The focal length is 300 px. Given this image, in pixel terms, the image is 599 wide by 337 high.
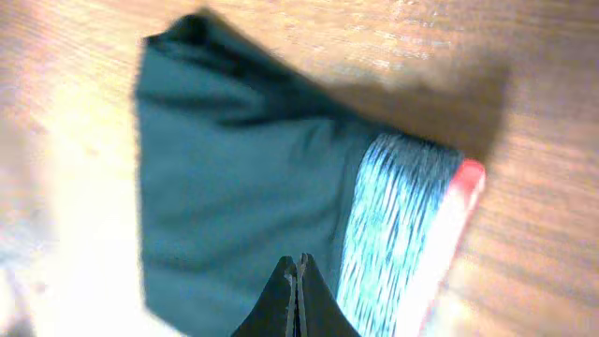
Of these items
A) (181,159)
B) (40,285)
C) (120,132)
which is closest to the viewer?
(181,159)

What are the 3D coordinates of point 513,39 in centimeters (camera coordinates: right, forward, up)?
(10.5, 14.6, 6.2)

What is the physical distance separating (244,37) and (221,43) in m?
0.02

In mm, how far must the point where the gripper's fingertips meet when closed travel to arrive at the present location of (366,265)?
78

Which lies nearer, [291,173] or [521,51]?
[521,51]

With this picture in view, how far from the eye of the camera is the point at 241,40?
20.4 cm

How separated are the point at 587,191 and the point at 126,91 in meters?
0.32

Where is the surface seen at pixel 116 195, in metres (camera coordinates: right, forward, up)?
(-0.173, 0.291, -0.027)

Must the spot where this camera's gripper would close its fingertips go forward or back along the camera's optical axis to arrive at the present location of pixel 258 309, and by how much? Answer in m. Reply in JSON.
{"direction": "back", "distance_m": 0.032}

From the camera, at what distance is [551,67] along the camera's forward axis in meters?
0.14

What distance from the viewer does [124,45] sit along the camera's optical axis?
9.78 inches

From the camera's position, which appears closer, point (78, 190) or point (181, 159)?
point (181, 159)

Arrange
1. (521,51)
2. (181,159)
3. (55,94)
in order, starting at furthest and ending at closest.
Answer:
(55,94) > (181,159) > (521,51)

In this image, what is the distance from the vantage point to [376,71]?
0.572 feet

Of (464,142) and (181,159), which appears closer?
(464,142)

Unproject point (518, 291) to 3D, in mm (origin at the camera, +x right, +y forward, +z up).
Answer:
(124, 168, -70)

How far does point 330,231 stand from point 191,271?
0.13 meters

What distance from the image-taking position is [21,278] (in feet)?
1.33

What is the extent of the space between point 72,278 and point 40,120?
7.28 inches

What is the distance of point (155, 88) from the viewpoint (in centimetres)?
22.9

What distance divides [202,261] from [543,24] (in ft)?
0.85

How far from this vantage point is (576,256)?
0.506 feet

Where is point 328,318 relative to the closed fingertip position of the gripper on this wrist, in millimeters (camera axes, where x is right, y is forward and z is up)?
(6, -36, 5)

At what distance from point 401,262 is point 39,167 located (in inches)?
15.25

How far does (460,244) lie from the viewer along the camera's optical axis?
6.90 inches

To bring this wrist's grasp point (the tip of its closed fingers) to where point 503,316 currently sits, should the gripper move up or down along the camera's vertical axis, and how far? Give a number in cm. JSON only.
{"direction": "down", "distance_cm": 5.2}

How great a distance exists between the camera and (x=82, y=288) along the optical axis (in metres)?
0.35
